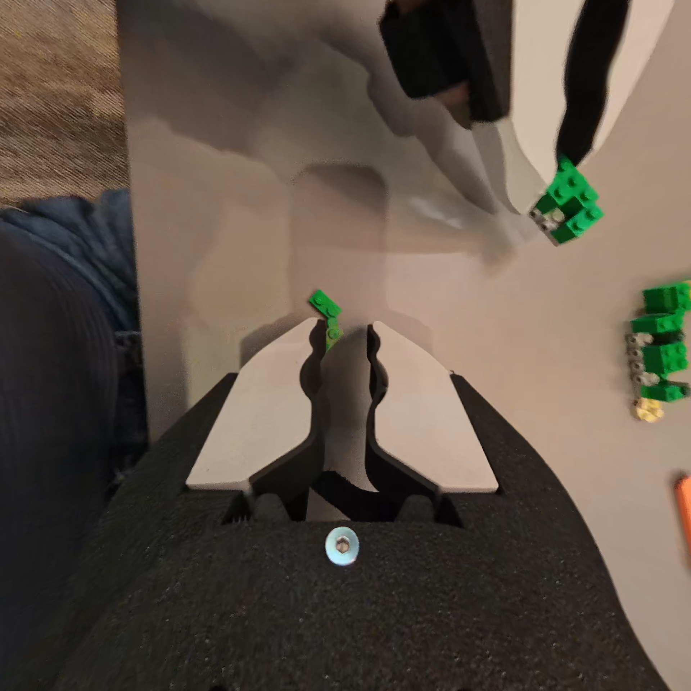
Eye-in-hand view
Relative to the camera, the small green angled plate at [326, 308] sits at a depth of 0.145 m.
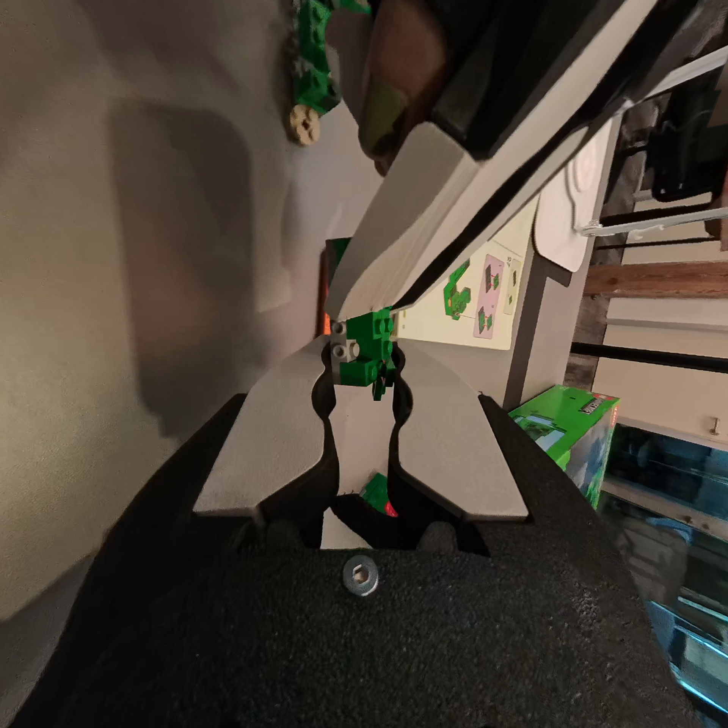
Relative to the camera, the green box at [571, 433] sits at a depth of 0.309 m.
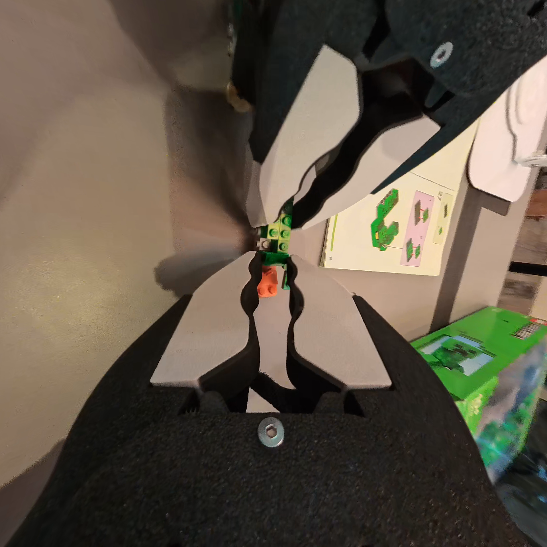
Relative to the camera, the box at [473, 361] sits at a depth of 0.239 m.
